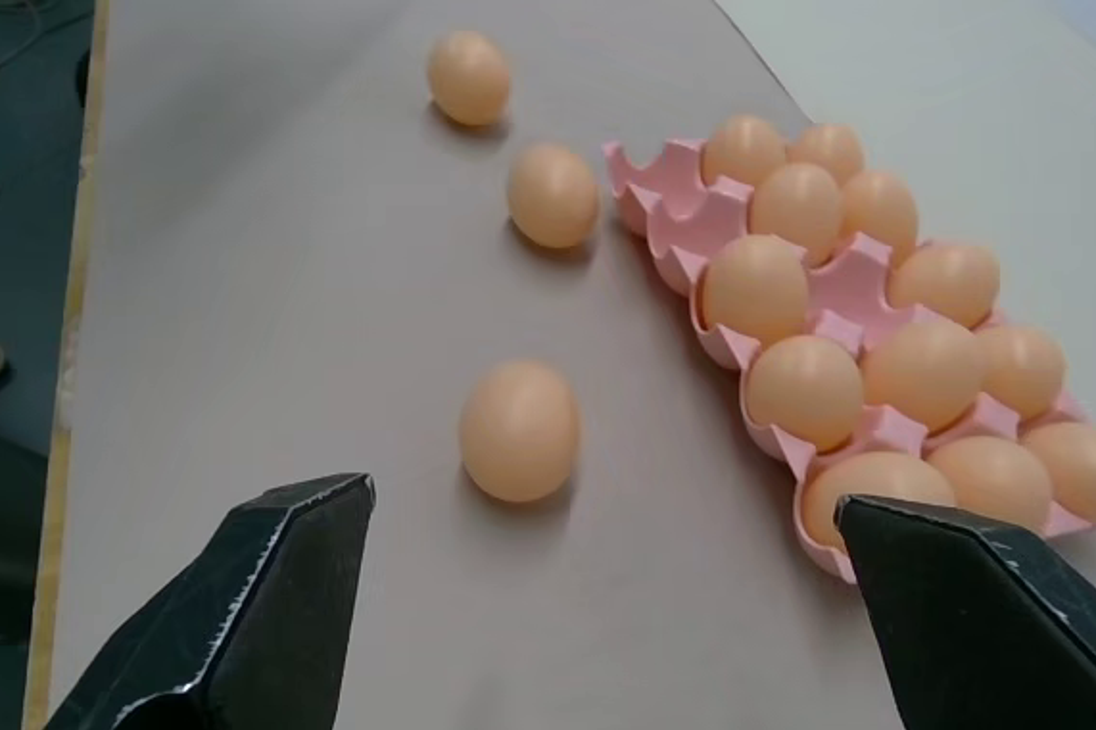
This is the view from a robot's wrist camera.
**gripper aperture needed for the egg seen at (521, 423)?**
1.5 inches

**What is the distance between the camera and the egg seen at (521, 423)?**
8.9 inches

